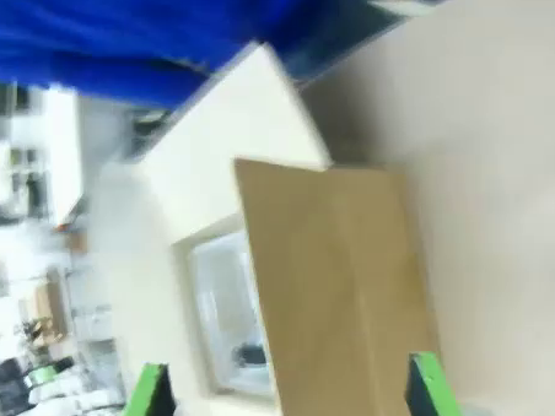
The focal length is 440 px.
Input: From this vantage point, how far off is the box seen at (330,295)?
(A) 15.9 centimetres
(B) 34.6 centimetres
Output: B
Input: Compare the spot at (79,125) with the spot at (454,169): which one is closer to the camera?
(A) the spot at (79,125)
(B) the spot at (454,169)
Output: B
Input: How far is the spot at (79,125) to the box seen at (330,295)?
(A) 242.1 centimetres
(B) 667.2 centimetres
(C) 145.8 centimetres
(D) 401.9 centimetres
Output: C
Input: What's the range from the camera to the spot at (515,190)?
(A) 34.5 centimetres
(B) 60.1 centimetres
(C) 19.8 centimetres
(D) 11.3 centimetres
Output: A
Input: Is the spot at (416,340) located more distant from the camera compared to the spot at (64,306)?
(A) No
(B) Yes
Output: A
